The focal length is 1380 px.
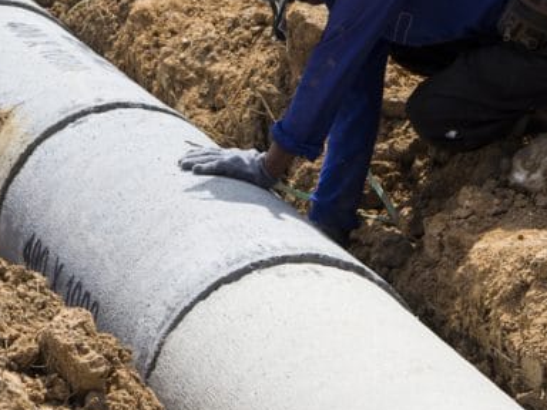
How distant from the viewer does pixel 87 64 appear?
4976 mm

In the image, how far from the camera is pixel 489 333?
428cm

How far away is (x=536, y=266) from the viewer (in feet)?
13.7

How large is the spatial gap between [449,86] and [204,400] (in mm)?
1651

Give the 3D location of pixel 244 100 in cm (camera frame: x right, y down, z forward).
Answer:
(-12, -43, 565)

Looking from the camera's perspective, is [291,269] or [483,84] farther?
[483,84]

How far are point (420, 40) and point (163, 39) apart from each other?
1.77 meters

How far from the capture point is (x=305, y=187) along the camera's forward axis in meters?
5.30

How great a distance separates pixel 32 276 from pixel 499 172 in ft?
5.61

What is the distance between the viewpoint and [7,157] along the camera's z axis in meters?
4.59

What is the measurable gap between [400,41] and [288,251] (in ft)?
3.87

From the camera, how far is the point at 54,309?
3892mm

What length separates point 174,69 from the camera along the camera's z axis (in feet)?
19.7

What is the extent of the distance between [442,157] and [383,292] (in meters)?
1.27

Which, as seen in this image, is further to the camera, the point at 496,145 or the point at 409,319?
the point at 496,145

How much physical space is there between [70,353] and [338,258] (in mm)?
844

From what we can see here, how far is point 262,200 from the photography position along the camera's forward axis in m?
4.20

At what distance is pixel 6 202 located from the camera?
454 cm

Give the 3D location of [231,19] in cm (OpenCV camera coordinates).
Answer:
(-19, -82, 607)

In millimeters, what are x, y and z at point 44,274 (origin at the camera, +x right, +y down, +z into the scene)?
(-706, 213, 4249)
